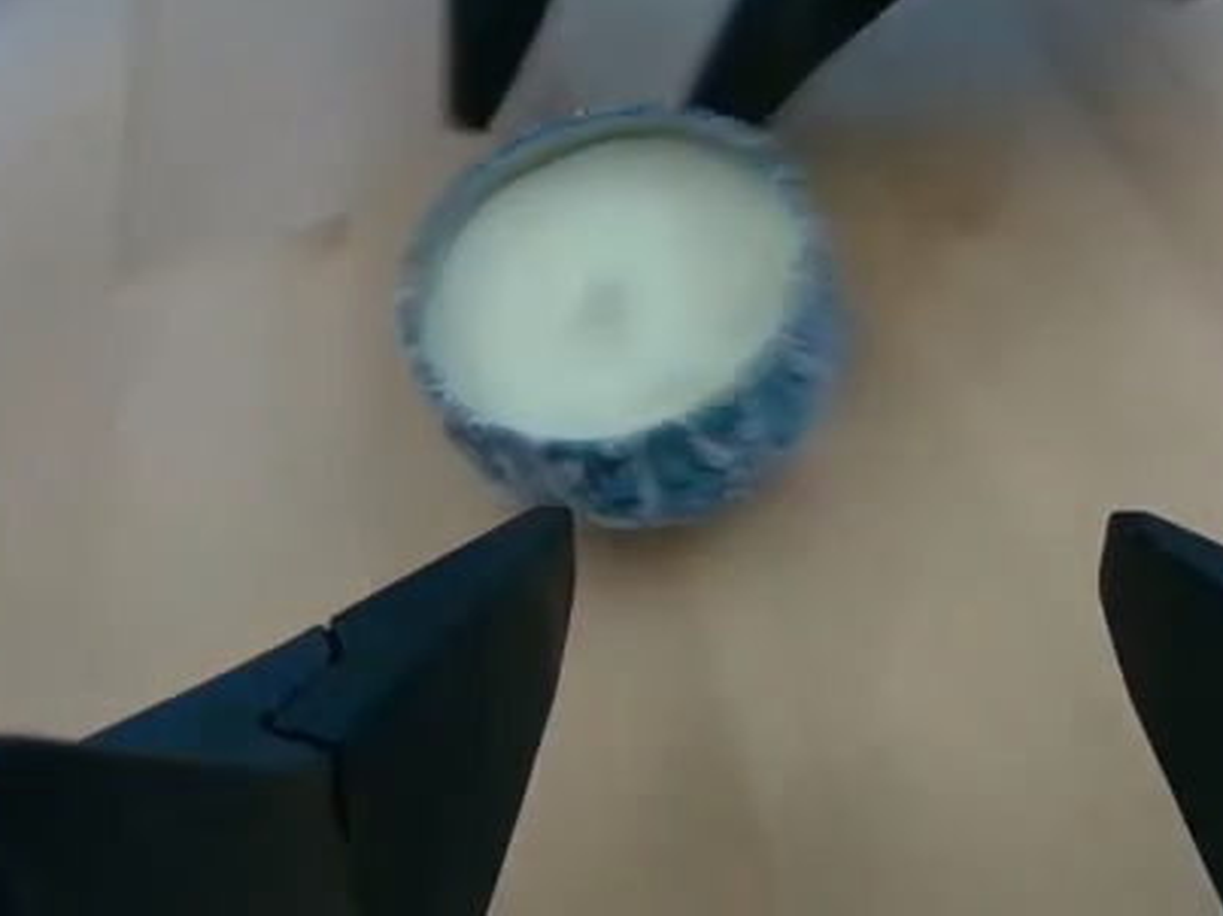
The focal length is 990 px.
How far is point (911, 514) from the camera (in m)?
0.150
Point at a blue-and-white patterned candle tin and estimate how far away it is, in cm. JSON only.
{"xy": [617, 280], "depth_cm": 13.9}
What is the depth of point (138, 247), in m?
0.193
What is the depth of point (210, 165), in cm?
20.2
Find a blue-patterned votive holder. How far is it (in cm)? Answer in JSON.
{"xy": [663, 474], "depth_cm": 12.8}
